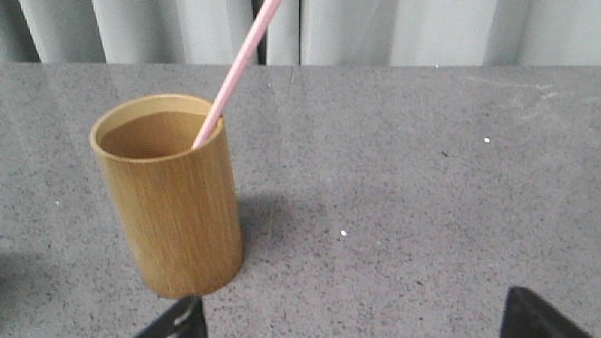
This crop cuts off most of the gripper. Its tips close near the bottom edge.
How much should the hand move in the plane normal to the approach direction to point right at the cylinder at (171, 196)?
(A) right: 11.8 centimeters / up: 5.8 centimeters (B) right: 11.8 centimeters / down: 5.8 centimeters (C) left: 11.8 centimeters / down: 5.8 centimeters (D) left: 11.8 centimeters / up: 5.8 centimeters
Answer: C
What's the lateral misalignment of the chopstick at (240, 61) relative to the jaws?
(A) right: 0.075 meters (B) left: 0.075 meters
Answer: B
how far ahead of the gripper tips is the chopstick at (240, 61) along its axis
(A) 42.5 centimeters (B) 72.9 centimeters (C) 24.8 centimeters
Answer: C
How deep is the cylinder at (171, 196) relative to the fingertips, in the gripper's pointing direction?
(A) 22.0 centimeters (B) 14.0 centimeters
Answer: A
